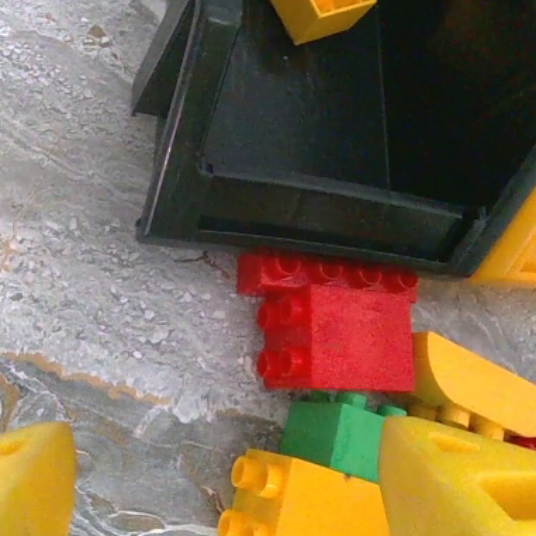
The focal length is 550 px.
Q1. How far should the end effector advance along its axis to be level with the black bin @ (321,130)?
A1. The black bin @ (321,130) is 15.3 cm ahead.

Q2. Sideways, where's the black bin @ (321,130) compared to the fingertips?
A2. About 3.9 cm right.

